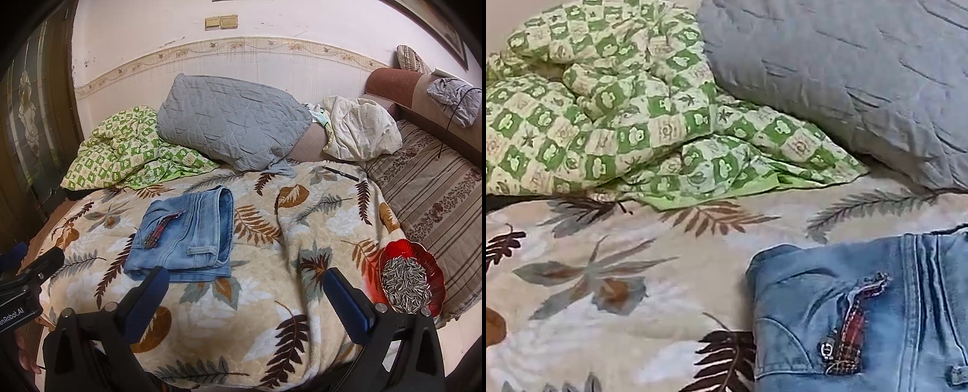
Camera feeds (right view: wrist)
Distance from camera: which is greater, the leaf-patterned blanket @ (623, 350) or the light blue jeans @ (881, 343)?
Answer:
The leaf-patterned blanket is the farther one.
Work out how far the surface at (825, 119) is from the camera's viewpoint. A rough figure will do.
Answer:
66 cm from the camera.
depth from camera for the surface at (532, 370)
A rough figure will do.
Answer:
Depth: 36 cm.
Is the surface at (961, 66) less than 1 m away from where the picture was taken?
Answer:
Yes
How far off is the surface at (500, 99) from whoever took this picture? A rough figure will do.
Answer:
64 cm, roughly.
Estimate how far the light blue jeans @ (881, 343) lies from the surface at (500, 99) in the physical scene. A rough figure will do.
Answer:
Approximately 63 cm.
